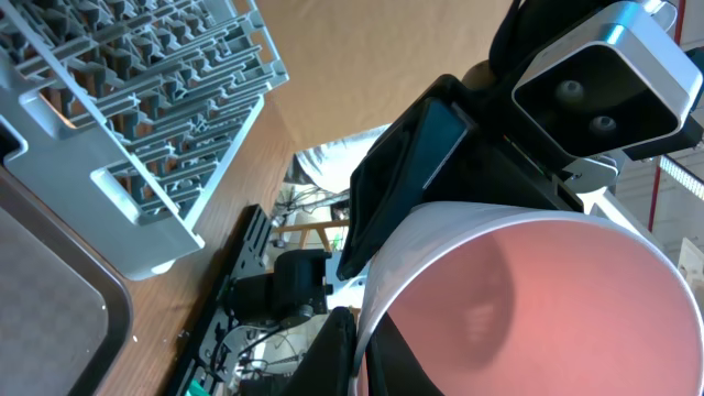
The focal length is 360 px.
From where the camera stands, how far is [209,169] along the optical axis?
47.3 cm

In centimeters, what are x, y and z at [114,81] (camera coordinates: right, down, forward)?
(-27.6, -13.4, 40.8)

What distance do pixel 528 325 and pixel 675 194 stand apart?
440.2 centimetres

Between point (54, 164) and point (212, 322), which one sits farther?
point (212, 322)

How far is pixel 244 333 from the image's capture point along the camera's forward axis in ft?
1.633

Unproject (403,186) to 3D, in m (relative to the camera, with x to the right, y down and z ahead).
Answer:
(0.019, -0.005, 0.144)

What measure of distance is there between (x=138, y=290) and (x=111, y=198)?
0.123 metres

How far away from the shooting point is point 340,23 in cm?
82.1

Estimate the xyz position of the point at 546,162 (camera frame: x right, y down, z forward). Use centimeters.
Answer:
(8.8, -1.7, 16.4)

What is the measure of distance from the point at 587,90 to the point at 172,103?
50.0cm

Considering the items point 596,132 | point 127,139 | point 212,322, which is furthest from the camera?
point 212,322

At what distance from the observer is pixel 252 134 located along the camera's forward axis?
73.7 centimetres

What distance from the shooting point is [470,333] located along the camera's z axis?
5.41 inches

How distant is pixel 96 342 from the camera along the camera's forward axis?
323mm

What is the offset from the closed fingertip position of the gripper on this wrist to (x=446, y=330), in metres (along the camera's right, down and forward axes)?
(0.037, 0.019, 0.046)

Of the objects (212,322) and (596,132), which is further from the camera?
(212,322)

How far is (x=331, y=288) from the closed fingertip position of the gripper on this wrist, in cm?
35.1

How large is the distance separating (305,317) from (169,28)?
0.464 metres

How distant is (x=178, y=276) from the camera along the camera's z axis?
445 millimetres

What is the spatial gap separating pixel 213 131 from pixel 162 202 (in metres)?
0.222

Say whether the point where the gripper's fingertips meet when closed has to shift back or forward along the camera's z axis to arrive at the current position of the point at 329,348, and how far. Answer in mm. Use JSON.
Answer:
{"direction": "back", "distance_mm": 24}

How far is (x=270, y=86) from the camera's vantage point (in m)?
0.651

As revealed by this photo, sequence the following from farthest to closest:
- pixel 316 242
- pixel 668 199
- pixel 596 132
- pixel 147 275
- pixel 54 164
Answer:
pixel 668 199, pixel 316 242, pixel 147 275, pixel 54 164, pixel 596 132

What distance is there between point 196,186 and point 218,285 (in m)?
0.148

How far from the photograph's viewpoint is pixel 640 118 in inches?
4.68

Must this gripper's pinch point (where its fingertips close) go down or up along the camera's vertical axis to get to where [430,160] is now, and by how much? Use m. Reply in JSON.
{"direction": "up", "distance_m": 0.050}

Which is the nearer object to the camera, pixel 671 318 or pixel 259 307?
pixel 671 318
